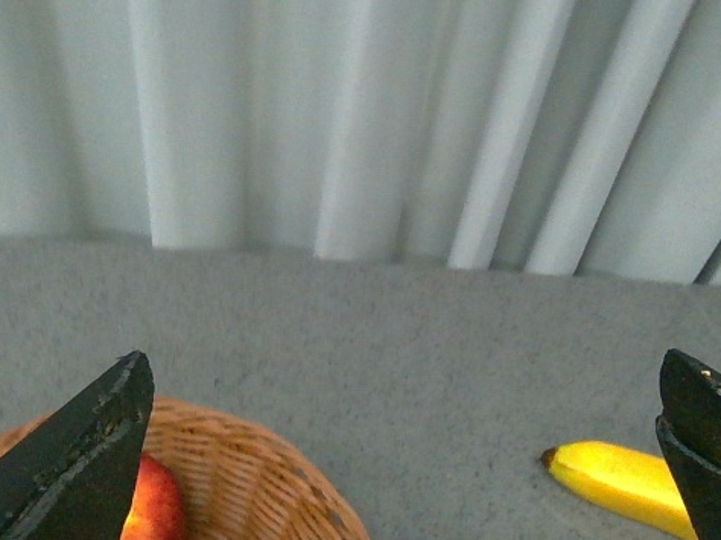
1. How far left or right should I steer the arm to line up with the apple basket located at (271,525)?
Laterally, the apple basket located at (271,525) lies away from the gripper tips by 1.7 inches left.
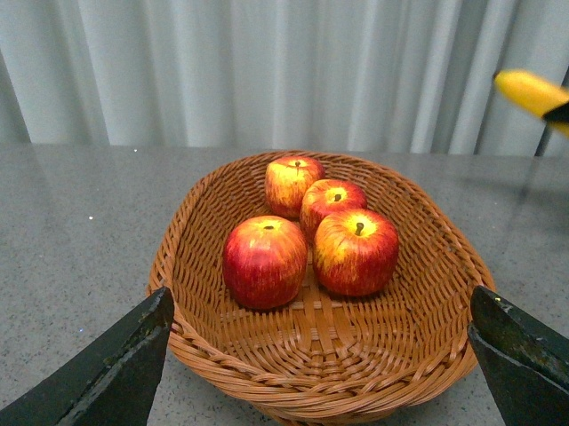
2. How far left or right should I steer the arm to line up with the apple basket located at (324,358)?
Laterally, the apple basket located at (324,358) lies away from the gripper tips by 0.8 inches right.
